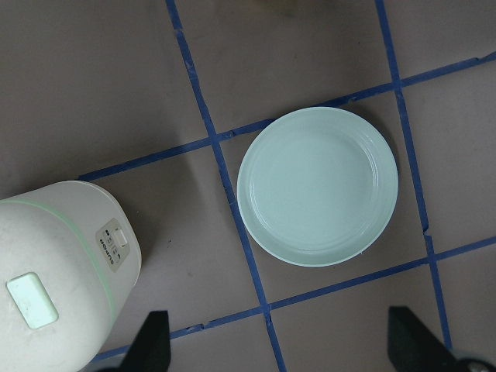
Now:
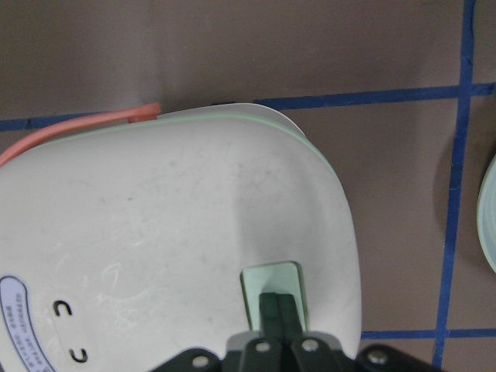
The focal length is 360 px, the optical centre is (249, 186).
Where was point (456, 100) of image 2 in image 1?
[210, 146]
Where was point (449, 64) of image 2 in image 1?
[197, 125]
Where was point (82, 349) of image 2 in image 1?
out of view
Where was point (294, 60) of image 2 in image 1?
[97, 144]
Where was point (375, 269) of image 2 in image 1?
[201, 272]
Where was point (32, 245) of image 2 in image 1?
out of view
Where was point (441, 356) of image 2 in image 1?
[273, 326]
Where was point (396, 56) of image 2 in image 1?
[162, 128]
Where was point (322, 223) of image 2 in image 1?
[41, 248]
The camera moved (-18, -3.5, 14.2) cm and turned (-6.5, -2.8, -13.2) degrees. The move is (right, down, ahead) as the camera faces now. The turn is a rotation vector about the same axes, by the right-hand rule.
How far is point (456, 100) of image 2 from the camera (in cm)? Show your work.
Same point in image 1: (210, 146)
Lens distortion: small
Without the rotation = (210, 146) rotated by (6.5, 2.8, 13.2) degrees = (242, 98)
Shift in x = 242 - 456 = -214 px
Pixels from centre = 242 - 249 = -7 px
Depth = (focal length * move right - pixels from centre * move ahead) / shift = (360 * (-18) - (-7) * 14.2) / (-214) = (-6480 - (-99.4)) / (-214) = -6380.6 / (-214) = 29.8 cm
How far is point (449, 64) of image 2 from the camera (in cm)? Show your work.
Same point in image 1: (197, 125)
Lens distortion: small
Without the rotation = (197, 125) rotated by (6.5, 2.8, 13.2) degrees = (234, 74)
Shift in x = 234 - 449 = -215 px
Pixels from centre = 234 - 249 = -15 px
Depth = (focal length * move right - pixels from centre * move ahead) / shift = (360 * (-18) - (-15) * 14.2) / (-215) = (-6480 - (-213)) / (-215) = -6267 / (-215) = 29.1 cm
